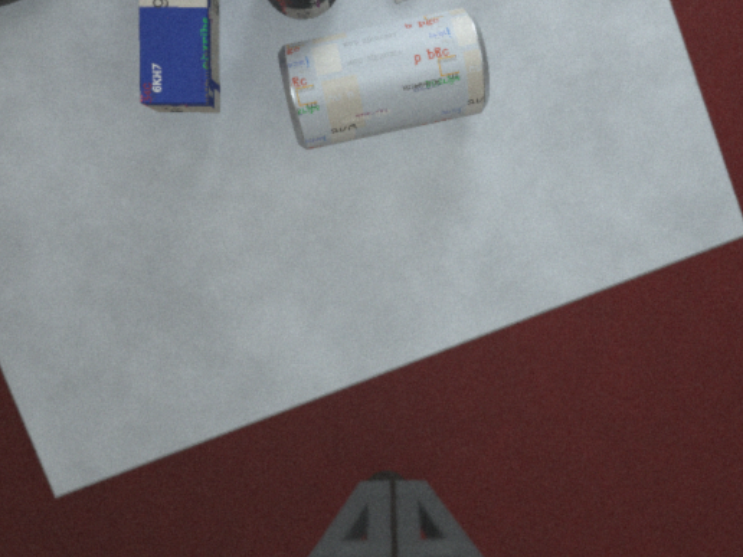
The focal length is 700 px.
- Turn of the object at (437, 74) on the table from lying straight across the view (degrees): 12
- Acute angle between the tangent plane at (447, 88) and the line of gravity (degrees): 58
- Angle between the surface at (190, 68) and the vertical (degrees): 90
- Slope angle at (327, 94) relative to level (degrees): 12
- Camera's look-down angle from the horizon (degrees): 84
